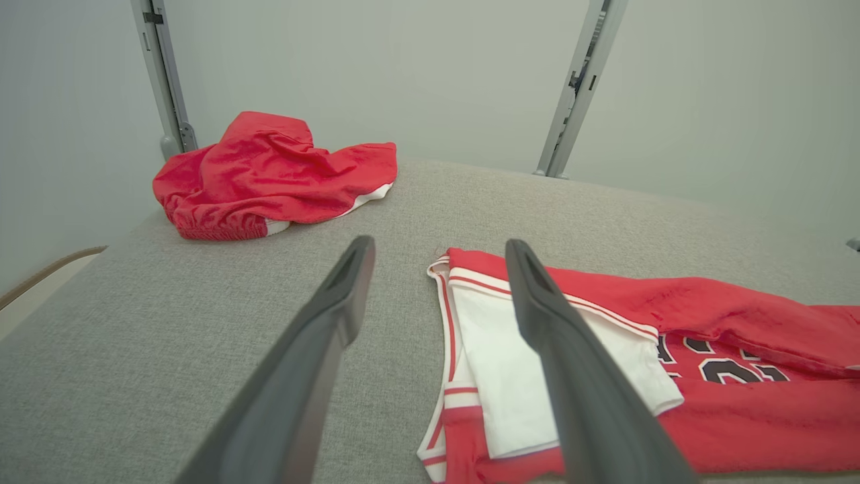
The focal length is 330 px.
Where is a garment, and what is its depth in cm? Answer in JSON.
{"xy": [258, 182], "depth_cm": 32.4}
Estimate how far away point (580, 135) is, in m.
0.864
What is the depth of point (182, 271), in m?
0.268
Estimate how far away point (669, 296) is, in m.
0.270
